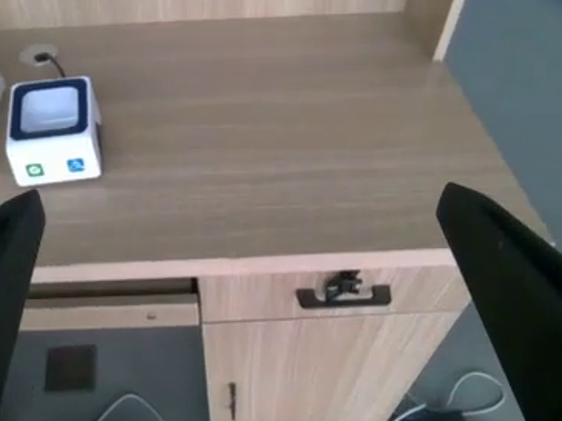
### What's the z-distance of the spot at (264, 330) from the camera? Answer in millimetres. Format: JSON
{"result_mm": 661}

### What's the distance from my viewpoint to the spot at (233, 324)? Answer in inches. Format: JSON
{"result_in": 25.2}

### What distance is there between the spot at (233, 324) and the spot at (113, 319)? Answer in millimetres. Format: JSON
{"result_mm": 151}

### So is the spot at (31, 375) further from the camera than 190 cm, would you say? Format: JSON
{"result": false}

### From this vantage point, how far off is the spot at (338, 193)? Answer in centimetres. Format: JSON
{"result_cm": 57.9}

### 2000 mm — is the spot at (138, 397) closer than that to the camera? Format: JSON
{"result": true}

